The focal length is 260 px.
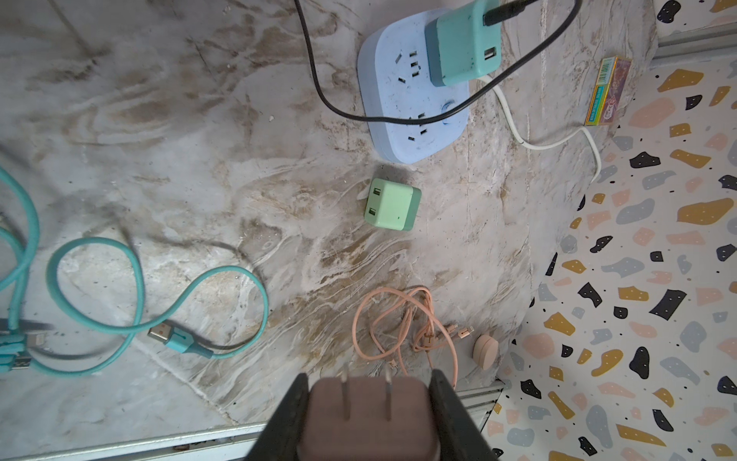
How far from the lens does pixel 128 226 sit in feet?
0.539

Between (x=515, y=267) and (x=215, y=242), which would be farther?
(x=515, y=267)

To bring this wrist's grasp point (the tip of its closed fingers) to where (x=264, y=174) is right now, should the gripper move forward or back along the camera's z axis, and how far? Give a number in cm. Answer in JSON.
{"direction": "forward", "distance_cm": 10.1}

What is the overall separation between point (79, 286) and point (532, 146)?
475 millimetres

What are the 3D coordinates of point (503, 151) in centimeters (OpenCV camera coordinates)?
(18.2, -10.8, 33.7)

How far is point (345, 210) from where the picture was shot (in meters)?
0.242

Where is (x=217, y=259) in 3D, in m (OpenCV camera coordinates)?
(-0.112, 0.014, 0.197)

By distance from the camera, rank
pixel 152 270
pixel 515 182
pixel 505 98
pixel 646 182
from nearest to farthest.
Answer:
pixel 152 270
pixel 505 98
pixel 515 182
pixel 646 182

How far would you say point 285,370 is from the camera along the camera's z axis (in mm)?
264

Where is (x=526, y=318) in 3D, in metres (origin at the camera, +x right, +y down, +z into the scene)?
(0.382, 0.173, 0.607)

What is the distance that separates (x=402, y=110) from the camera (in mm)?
206

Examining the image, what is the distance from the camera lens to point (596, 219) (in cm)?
54.9

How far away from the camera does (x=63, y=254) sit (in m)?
0.128

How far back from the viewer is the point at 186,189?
0.174 metres

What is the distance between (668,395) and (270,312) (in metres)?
0.665

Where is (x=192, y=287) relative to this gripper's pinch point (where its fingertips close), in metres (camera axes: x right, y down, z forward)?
(-0.109, -0.022, 0.068)

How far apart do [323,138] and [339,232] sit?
0.080 m

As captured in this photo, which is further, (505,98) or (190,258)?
(505,98)

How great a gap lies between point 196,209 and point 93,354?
114 mm

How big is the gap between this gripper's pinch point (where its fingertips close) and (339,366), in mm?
227

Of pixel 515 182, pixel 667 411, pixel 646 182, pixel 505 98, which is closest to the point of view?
pixel 505 98

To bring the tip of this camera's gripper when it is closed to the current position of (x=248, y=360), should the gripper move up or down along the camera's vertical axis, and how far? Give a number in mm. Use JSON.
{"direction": "down", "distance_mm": 53}

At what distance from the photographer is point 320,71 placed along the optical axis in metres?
0.194

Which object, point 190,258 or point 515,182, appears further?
point 515,182

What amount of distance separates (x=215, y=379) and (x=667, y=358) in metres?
0.698

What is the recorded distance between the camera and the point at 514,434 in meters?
0.582

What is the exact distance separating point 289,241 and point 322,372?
156mm
